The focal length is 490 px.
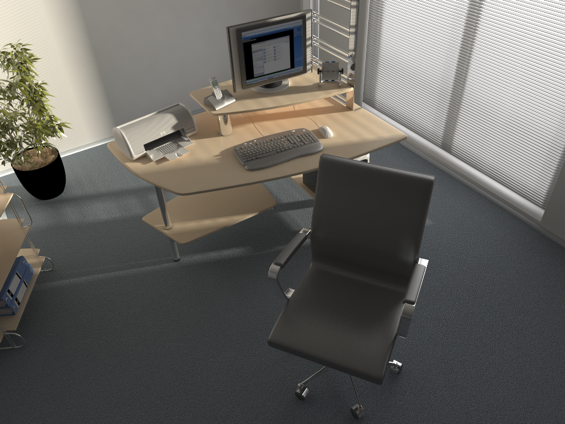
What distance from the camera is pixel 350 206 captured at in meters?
2.11

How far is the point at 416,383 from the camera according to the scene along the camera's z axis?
7.92ft

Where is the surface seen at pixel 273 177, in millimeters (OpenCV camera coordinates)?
(-47, -179, 2538)

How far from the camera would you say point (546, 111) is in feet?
9.65

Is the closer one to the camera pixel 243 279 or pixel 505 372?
pixel 505 372

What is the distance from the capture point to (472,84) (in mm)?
3337

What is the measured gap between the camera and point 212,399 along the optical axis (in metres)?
2.39

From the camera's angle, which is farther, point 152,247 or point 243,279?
point 152,247

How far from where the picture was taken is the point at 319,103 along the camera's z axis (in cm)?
313

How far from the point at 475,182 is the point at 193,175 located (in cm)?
211

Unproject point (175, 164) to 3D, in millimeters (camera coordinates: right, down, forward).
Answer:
(-581, -257, 2663)

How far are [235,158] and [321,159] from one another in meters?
0.73

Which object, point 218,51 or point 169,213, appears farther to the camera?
point 218,51

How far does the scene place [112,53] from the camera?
3.92 metres

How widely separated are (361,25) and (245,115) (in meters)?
0.86

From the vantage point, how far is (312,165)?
2.61 m

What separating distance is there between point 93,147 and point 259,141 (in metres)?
2.09

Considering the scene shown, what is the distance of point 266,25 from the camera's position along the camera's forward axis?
2.68 meters

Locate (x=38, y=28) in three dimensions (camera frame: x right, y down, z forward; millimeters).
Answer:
(-1764, -1329, 3544)

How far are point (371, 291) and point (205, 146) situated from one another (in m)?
1.26

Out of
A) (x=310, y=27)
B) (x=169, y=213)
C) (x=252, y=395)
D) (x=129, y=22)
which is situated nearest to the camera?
(x=252, y=395)

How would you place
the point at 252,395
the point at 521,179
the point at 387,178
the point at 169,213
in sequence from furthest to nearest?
the point at 521,179 > the point at 169,213 > the point at 252,395 > the point at 387,178

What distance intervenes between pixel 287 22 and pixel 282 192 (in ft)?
4.19
